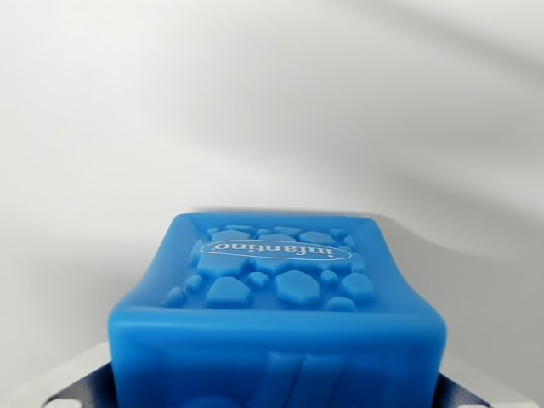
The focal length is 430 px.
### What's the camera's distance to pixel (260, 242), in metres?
Roughly 0.098 m.

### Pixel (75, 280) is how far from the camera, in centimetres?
It's roughly 12.7 cm from the lens.

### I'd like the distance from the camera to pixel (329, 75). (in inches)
Somewhere near 4.3 in.

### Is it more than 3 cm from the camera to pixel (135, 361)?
Yes

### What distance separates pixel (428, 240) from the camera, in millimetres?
About 123 mm.

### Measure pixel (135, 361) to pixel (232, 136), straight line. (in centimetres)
The distance is about 6.2 cm.

